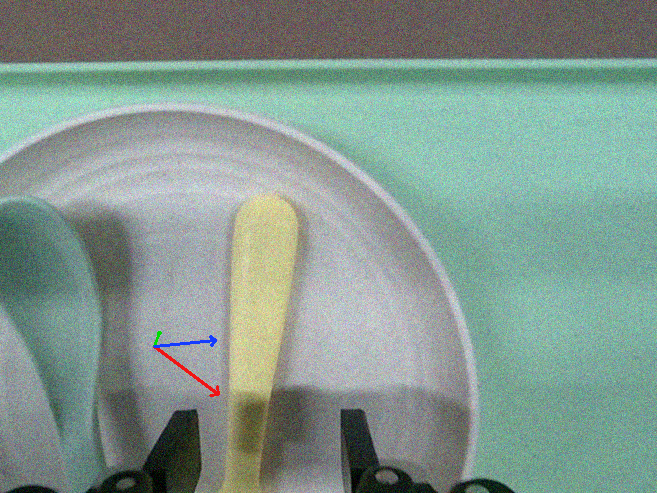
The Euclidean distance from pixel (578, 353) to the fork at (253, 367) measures 11.8cm.
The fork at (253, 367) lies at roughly 17.5cm from the camera.
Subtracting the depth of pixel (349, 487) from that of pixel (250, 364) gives 4.0cm.
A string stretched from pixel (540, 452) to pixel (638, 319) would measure 6.0cm.
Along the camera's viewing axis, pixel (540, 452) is 18.9cm out.
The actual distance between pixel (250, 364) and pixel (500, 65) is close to 13.6cm.
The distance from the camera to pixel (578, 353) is 18.7cm.
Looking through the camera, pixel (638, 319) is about 18.7cm away.
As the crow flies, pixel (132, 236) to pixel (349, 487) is 11.2cm.
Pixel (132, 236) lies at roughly 17.8cm from the camera.
